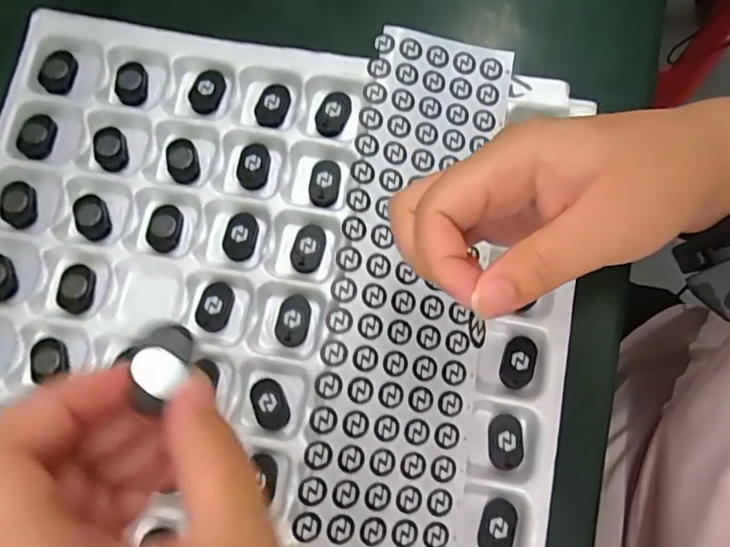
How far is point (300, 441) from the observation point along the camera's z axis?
11.22 inches

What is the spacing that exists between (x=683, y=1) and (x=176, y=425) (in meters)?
1.549

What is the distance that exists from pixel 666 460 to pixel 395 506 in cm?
14.4

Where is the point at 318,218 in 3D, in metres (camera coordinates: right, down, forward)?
(-0.027, -0.032, 0.321)

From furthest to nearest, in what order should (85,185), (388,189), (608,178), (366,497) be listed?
(85,185), (388,189), (366,497), (608,178)

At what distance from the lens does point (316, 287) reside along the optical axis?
30.7cm

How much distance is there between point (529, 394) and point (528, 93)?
0.177 m

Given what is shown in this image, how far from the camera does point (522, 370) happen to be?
0.940 feet

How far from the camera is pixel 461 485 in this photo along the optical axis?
0.270m

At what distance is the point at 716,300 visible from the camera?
0.238 metres

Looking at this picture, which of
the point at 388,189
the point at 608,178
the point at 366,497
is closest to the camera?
the point at 608,178

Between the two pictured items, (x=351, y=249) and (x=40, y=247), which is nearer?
(x=351, y=249)

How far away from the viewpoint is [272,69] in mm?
344

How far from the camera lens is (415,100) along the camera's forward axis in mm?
314

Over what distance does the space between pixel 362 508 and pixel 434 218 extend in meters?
0.153

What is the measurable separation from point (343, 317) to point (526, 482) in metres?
0.129

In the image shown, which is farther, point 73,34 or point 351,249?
point 73,34

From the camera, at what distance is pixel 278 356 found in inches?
12.05

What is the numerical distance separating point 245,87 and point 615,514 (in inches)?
14.05

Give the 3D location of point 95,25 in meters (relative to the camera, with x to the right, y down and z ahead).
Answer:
(-0.166, -0.153, 0.353)

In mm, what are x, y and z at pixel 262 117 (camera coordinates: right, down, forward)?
(-62, -95, 338)

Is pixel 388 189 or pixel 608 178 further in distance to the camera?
pixel 388 189

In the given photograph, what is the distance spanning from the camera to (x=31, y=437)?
0.137m
